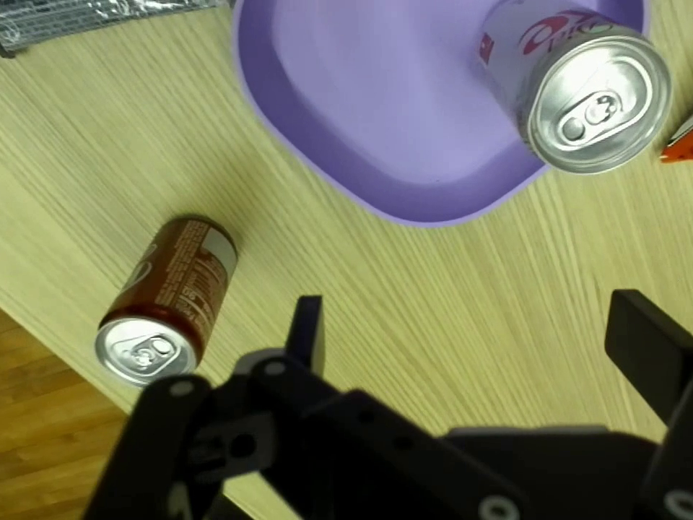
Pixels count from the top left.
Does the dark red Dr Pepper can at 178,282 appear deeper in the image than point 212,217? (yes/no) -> no
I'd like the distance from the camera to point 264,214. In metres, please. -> It's roughly 0.357 m from the lens.
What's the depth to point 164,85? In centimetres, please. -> Somewhere near 31.0 cm.
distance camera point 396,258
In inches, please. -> 14.6 in or so.
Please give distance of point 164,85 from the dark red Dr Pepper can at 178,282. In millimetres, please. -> Estimated: 115 mm.
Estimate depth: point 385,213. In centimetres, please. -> About 31.6 cm.
